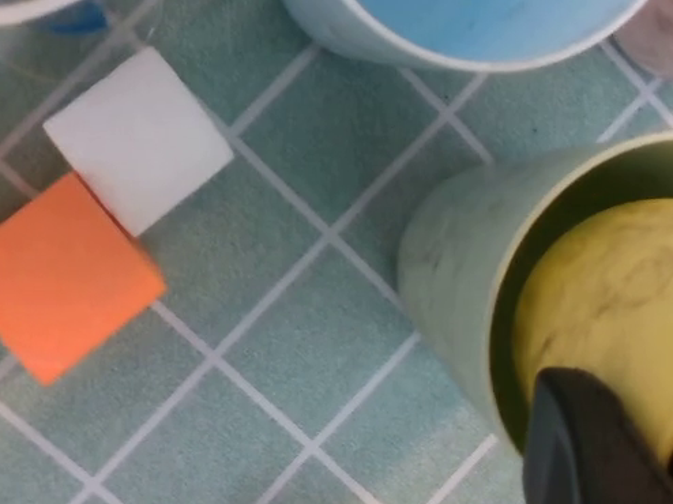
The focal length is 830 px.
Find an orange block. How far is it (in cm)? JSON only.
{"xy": [57, 277], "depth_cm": 19.7}
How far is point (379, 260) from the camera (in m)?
0.25
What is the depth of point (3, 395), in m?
0.23
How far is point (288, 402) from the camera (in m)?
0.25
